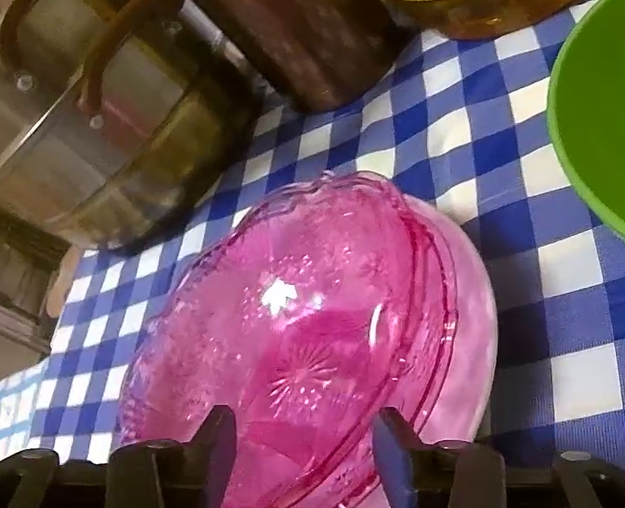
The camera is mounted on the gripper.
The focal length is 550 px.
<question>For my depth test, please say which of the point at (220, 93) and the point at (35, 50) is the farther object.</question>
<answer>point at (220, 93)</answer>
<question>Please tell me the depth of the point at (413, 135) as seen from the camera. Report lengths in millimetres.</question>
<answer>343</answer>
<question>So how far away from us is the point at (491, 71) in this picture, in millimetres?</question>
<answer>321</answer>
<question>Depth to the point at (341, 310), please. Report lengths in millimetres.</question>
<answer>284</answer>
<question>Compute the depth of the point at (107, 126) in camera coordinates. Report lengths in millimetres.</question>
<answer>393</answer>
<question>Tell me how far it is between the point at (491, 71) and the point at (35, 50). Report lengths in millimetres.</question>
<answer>298</answer>
